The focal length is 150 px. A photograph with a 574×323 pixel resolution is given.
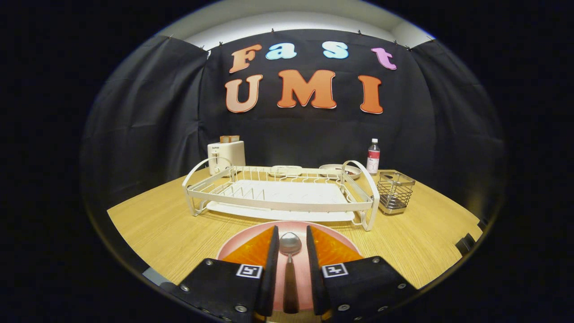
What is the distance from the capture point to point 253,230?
21.7cm

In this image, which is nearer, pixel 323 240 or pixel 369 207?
pixel 323 240

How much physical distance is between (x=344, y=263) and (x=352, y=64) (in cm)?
108.0

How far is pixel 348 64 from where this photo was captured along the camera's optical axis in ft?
2.168

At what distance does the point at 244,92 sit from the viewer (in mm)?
821

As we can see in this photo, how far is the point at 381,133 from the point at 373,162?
0.301 meters

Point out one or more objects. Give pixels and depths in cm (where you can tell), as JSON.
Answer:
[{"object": "white toaster", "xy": [228, 154], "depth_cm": 55.8}, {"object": "wire basket", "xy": [394, 192]}, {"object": "spoon", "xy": [290, 246], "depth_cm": 18.0}, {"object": "pink plate", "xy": [290, 225], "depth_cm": 24.1}, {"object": "white dish rack", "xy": [278, 204], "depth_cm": 25.4}, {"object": "shallow dish", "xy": [328, 168]}]

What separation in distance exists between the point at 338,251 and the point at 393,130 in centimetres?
92.4

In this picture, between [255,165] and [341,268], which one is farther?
[255,165]

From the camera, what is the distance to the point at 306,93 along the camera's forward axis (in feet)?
2.510

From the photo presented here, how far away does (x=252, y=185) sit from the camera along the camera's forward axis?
46.9 cm

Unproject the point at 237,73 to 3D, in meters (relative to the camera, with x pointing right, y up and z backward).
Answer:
(-0.373, 0.766, -0.793)

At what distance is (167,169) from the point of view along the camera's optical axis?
2.326 ft

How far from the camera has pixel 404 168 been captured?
74.1 centimetres

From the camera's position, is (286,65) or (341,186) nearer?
(341,186)

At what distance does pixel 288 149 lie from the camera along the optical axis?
86.1 cm

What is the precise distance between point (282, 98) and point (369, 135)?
573mm

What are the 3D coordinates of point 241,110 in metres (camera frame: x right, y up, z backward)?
(-0.313, 0.423, -0.854)
